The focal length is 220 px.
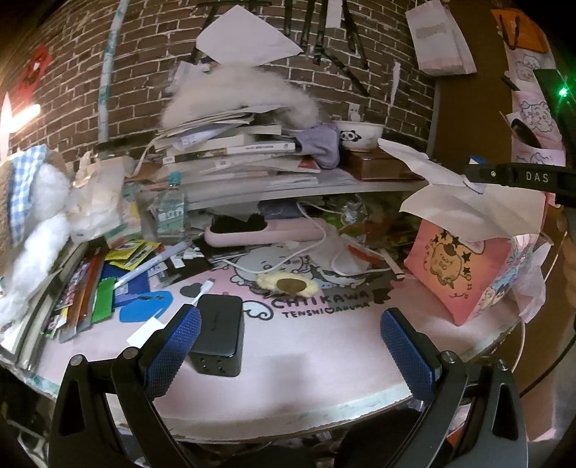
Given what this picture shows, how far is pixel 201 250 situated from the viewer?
0.312 metres

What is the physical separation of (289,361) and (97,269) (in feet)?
0.949

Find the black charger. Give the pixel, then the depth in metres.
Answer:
(220, 333), 0.159 metres

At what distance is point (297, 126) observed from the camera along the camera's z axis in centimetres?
43.6

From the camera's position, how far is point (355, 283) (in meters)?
0.285

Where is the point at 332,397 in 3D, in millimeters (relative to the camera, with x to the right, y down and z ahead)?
(38, 129, 153)

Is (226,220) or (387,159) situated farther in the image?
(387,159)

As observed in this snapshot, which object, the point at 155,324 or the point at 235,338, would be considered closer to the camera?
the point at 235,338

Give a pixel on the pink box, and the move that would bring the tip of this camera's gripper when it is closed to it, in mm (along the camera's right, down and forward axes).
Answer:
[457,274], offset (216, 2, 89)

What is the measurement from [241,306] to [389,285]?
208 millimetres

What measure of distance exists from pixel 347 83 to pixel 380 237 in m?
0.539

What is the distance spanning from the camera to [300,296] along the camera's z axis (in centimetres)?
25.7

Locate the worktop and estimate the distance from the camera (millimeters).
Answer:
(317, 364), 182 millimeters

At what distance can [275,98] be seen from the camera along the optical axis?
404mm

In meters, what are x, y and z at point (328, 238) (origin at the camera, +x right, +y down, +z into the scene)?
(0.067, -0.012, 0.359)

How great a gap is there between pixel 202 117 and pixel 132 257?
1.006 ft

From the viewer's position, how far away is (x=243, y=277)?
0.278 meters

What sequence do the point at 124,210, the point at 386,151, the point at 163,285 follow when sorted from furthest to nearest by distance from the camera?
the point at 386,151
the point at 124,210
the point at 163,285

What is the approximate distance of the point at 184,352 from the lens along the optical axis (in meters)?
0.085

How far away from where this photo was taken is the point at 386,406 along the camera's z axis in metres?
0.142
